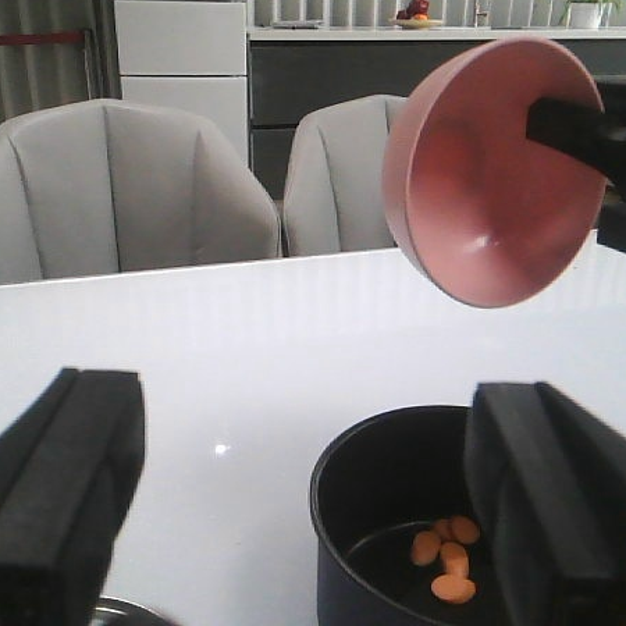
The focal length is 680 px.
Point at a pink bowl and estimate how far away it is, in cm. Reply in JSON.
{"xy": [491, 209], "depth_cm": 38.9}
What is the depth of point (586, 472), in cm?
8.6
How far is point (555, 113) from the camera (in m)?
0.358
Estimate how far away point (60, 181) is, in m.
1.071
